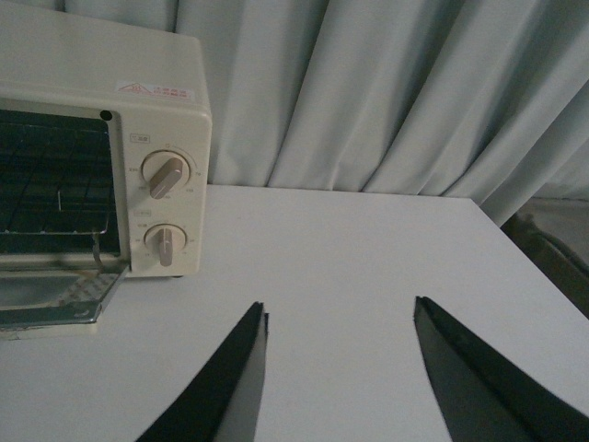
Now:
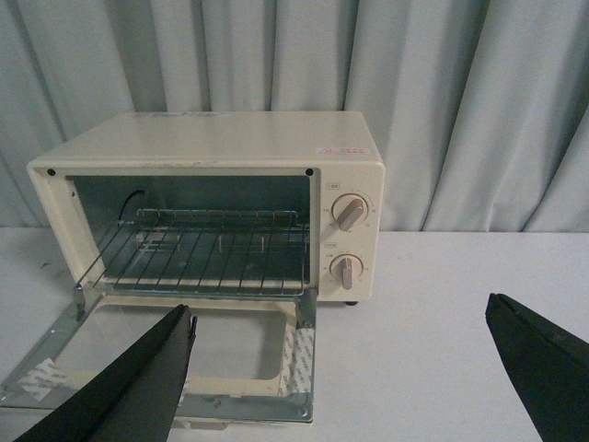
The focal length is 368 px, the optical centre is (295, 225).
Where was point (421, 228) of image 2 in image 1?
[265, 184]
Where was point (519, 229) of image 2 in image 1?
[359, 189]
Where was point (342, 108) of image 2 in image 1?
[173, 29]
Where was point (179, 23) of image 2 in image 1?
out of view
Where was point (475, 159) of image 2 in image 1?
[324, 115]
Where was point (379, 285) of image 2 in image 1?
[214, 251]
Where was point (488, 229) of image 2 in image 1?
[331, 188]
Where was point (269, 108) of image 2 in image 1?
[61, 6]
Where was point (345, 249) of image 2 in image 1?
[163, 217]
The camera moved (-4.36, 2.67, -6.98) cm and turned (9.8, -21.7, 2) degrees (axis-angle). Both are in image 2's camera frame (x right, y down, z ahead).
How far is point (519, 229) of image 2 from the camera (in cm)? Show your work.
Match in image 1: (359, 189)
Lens distortion: small
With the camera's turn undone = (359, 189) rotated by (-9.8, 21.7, -2) degrees = (521, 247)
Shift in y = 247 − 229 = 18 px
Pixels from centre = 247 − 225 = 22 px
Depth = (focal length × move down − pixels from centre × move ahead) / shift = (368 × 2.67 − 22 × (-6.98)) / 18 = (982.56 − (-153.56)) / 18 = 1136.12 / 18 = 63.1 cm
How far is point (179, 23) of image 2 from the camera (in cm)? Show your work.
Match in image 1: out of view, so can't triangulate
Depth ≈ 46.3 cm
